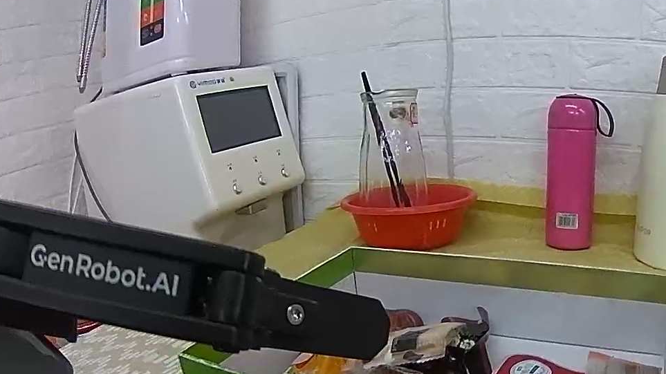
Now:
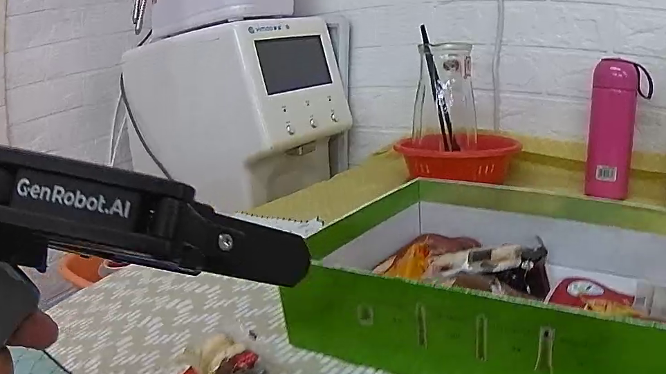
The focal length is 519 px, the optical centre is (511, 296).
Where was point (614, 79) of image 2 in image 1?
[571, 117]
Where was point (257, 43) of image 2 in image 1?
[199, 99]
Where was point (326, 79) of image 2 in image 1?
[275, 132]
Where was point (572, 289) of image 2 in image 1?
[515, 371]
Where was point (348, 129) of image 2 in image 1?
[301, 183]
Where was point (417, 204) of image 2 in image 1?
[352, 275]
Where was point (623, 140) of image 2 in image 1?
[584, 184]
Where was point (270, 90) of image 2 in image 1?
[214, 147]
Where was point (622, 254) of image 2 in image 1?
[577, 323]
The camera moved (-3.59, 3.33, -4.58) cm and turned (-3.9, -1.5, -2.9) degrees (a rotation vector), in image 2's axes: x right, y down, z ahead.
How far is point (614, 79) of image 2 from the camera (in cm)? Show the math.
Same point in image 1: (571, 117)
Lens distortion: too large to triangulate
Depth by eye: about 64.1 cm
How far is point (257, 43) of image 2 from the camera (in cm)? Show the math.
Same point in image 1: (199, 99)
Lens distortion: too large to triangulate
Depth by eye: about 65.9 cm
